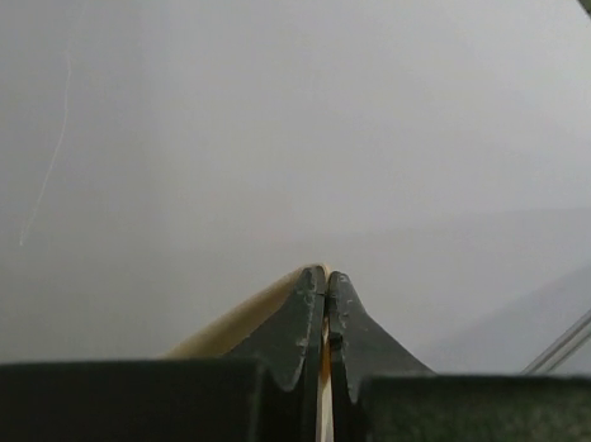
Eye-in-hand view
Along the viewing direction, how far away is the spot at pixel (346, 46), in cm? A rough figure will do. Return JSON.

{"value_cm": 59}

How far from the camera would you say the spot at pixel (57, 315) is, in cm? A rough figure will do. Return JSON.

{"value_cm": 74}

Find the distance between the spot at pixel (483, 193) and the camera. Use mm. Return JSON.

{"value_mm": 756}

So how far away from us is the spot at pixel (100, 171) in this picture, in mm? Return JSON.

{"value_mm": 629}

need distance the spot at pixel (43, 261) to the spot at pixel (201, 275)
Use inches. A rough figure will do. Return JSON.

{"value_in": 8}

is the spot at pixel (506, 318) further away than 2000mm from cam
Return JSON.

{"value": false}

